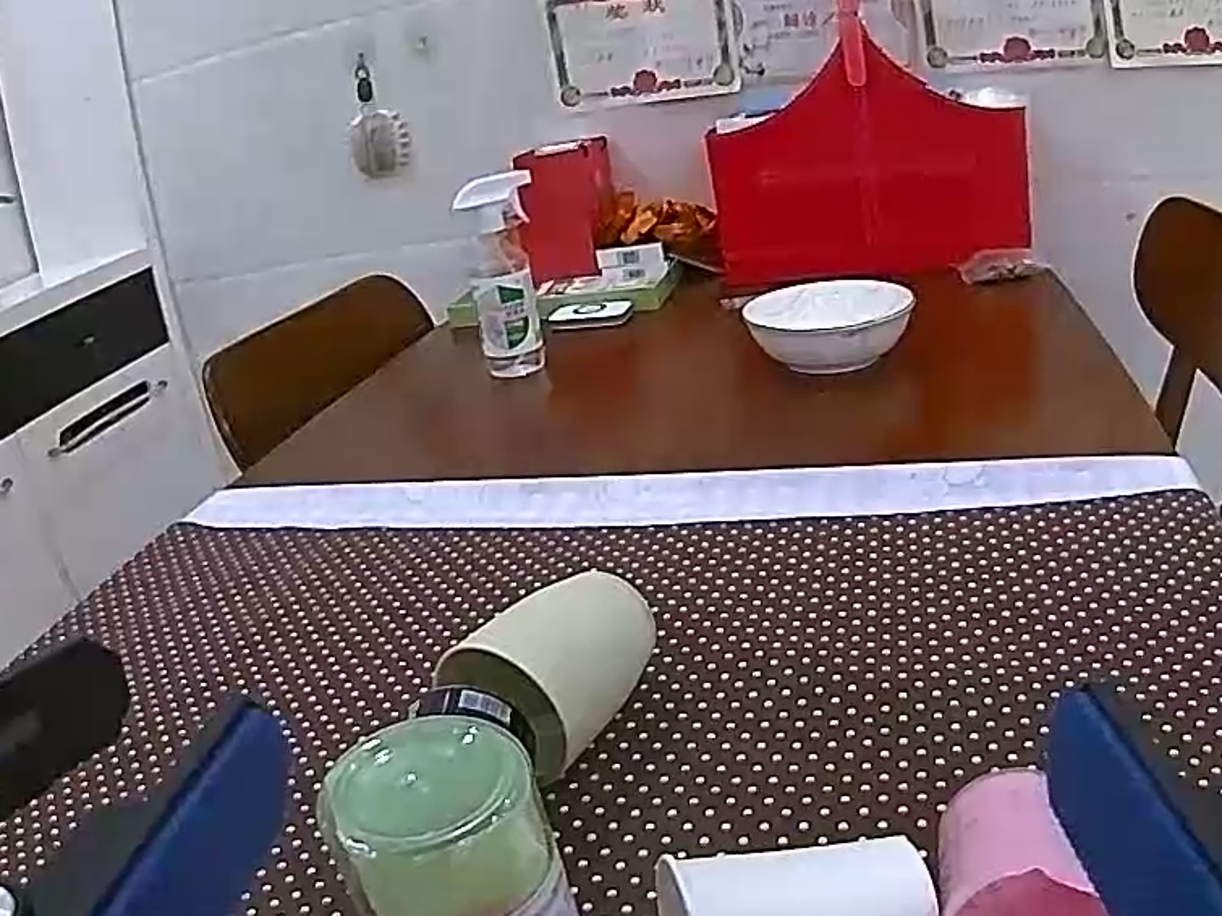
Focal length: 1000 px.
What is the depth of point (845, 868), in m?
0.308
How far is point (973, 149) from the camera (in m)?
1.165
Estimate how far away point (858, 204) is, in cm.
122.3
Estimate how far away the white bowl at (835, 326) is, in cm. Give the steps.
Physical span ≈ 14.8 cm
Opposite edges: (749, 333), (908, 321)
Span in pixels = √((908 - 749)² + (333 - 321)²) = 159 px
Distance from the camera = focal length × physical span / span in pixels = 1000 × 14.8 / 159 = 93.1 cm
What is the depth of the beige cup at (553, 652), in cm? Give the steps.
Physical span ≈ 7.0 cm
Opposite edges: (508, 609), (616, 712)
Span in pixels = √((616 - 508)² + (712 - 609)²) = 149 px
Distance from the camera = focal length × physical span / span in pixels = 1000 × 7.0 / 149 = 47.0 cm
